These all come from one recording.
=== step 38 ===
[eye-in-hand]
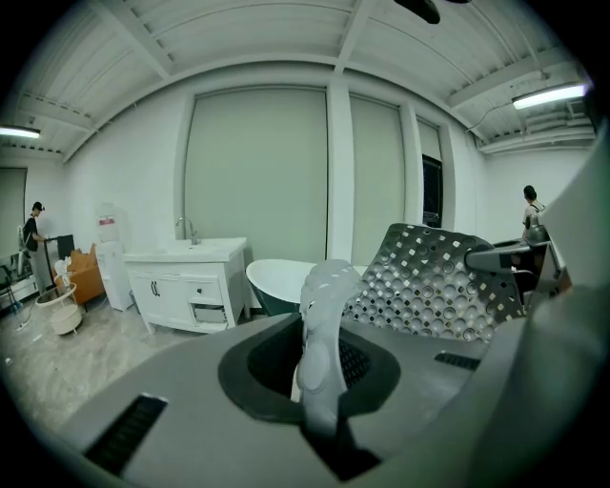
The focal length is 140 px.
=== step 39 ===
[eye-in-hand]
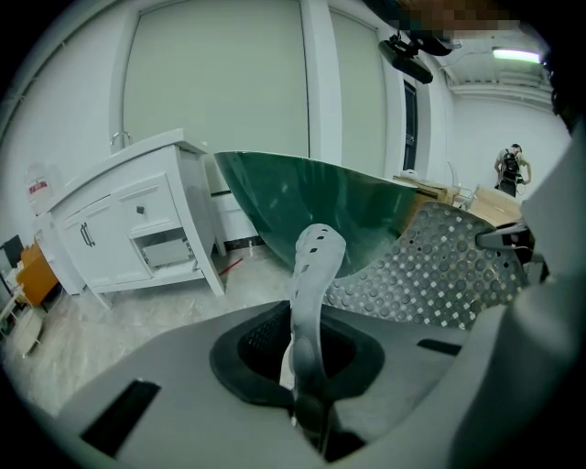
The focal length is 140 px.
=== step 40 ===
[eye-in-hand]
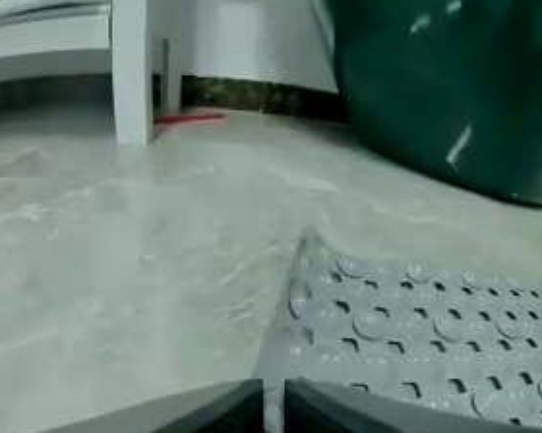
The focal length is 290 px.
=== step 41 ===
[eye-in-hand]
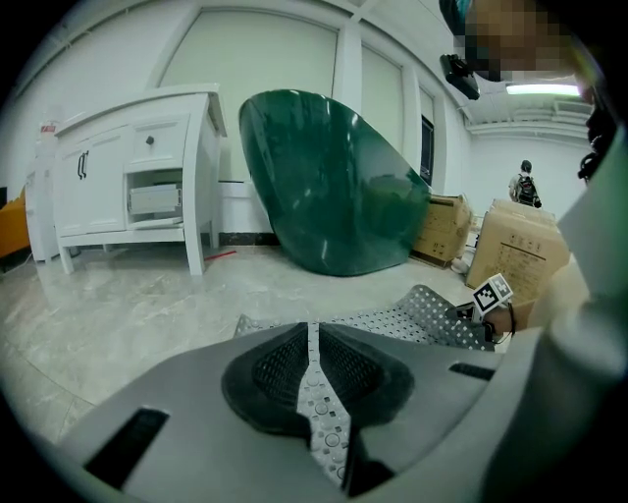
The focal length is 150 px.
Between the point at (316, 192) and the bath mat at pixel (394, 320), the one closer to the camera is the bath mat at pixel (394, 320).
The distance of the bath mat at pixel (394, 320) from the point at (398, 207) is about 0.5 m.
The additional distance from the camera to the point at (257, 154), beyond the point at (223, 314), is 0.1 m.
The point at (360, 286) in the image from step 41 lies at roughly 0.6 m from the camera.
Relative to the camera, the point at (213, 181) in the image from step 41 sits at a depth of 0.8 m.
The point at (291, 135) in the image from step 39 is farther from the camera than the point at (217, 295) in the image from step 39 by 0.5 m.
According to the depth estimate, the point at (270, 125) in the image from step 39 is 0.9 m from the camera.
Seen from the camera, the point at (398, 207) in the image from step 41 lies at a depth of 0.6 m.
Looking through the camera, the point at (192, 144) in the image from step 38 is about 1.2 m away.
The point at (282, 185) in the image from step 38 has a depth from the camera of 1.4 m.
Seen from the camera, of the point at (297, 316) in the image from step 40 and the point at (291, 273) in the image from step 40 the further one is the point at (291, 273) in the image from step 40.
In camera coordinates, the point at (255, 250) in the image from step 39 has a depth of 0.8 m.
